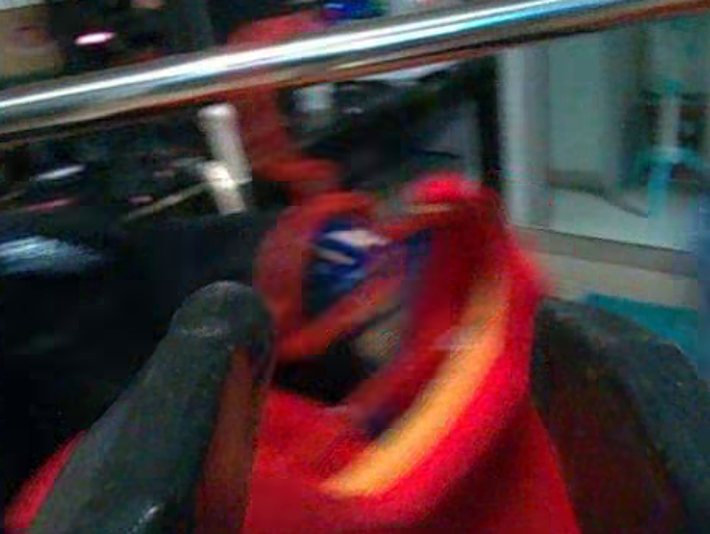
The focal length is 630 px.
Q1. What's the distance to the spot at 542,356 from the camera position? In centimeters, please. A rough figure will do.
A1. roughly 10 centimeters

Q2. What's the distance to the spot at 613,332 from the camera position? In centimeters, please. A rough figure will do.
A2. roughly 8 centimeters

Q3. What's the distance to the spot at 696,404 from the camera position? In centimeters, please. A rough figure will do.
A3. roughly 7 centimeters

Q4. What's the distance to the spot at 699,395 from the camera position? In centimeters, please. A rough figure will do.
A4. roughly 7 centimeters

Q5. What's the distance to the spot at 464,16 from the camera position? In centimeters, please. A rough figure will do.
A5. roughly 25 centimeters

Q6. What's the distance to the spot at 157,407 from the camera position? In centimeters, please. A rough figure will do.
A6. roughly 7 centimeters

